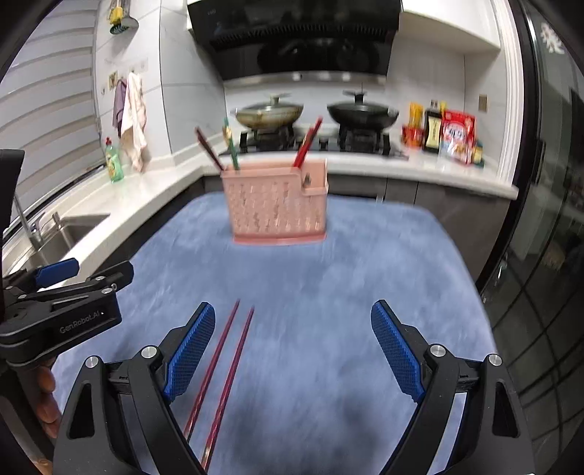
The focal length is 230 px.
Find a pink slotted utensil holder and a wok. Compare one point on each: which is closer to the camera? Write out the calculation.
Pink slotted utensil holder: at (279, 200), depth ≈ 38.7 cm
Wok: at (270, 113), depth ≈ 80.7 cm
Compare the depths: 38.7 < 80.7
Closer to the camera: pink slotted utensil holder
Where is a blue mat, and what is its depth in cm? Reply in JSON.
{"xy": [328, 292], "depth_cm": 33.6}
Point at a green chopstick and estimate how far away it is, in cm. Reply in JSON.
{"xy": [229, 145], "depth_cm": 38.5}
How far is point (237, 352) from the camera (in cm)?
25.5
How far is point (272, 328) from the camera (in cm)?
28.7
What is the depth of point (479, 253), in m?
0.812
